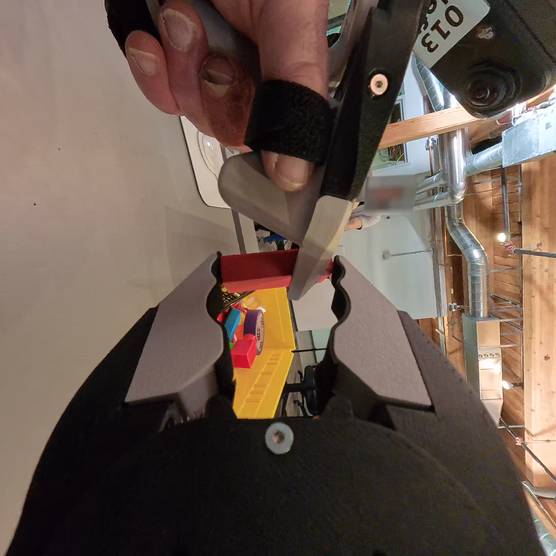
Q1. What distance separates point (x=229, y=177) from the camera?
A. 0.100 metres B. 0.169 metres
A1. A

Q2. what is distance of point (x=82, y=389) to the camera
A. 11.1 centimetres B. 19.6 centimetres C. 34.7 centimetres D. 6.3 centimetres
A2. D

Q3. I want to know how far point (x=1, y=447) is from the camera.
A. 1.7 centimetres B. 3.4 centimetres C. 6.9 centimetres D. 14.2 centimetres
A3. D

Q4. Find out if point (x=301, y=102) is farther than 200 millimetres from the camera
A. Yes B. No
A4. B

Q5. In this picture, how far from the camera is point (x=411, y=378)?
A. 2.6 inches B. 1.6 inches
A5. A

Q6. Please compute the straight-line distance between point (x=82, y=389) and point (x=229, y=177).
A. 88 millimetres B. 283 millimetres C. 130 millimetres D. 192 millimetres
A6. A

